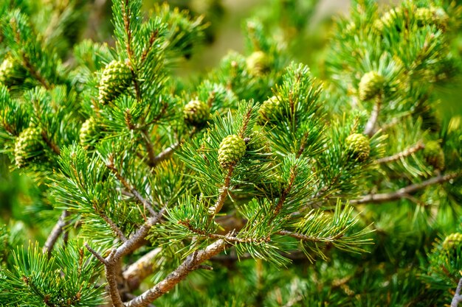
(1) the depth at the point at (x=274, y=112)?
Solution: Roughly 79.2 centimetres.
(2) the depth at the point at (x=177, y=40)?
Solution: Roughly 99.0 centimetres.
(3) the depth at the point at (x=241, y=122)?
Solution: Roughly 71.3 centimetres.
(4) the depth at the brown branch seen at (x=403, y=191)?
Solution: Roughly 98.5 centimetres.
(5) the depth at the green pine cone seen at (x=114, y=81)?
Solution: Roughly 77.7 centimetres.
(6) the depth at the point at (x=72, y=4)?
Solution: Roughly 124.2 centimetres.
